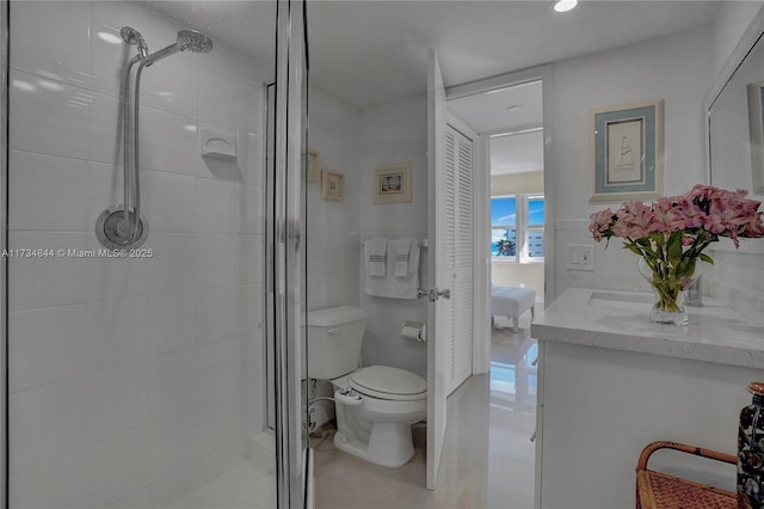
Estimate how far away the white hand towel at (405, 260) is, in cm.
227.3
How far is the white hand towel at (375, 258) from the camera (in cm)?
234.0
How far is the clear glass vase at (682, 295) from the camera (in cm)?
98.9
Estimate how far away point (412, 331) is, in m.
2.26
